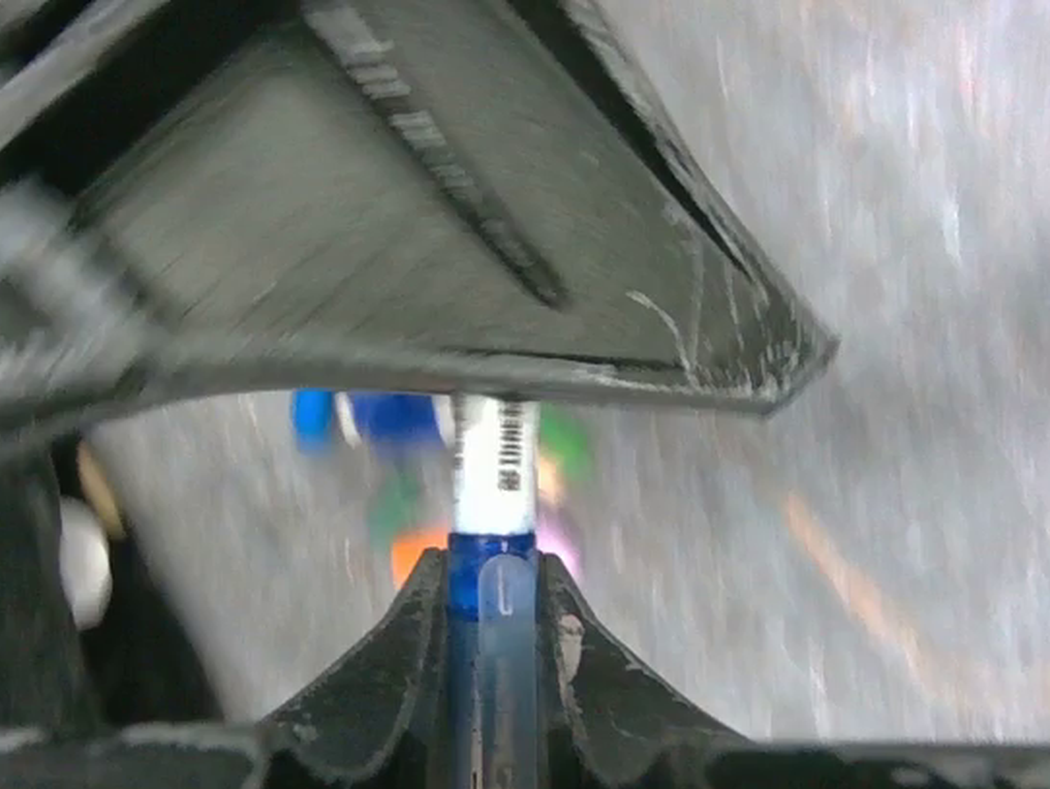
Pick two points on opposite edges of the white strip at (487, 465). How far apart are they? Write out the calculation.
Actual size: about 1.1 cm
Edges: (456, 465), (536, 467)
Apparent size = sqrt((536 - 456)^2 + (467 - 465)^2) = 80 px
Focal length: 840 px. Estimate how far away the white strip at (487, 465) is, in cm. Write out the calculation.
Depth = focal length * actual size / apparent size = 840 * 1.1 / 80 = 11.6 cm
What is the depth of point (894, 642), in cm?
28.4
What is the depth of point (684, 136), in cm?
25.6
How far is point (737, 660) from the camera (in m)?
0.312
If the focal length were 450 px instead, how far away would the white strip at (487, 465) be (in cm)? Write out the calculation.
Depth = focal length * actual size / apparent size = 450 * 1.1 / 80 = 6.2 cm
